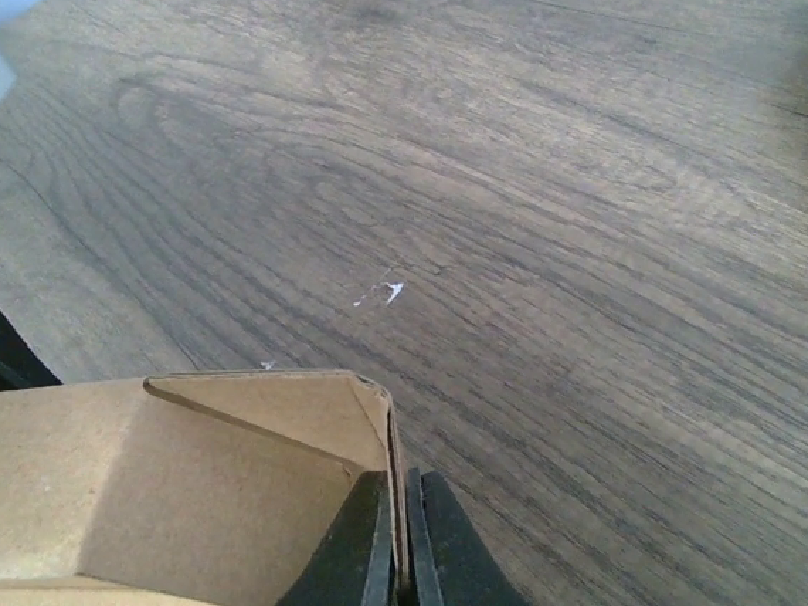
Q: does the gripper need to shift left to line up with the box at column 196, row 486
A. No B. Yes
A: B
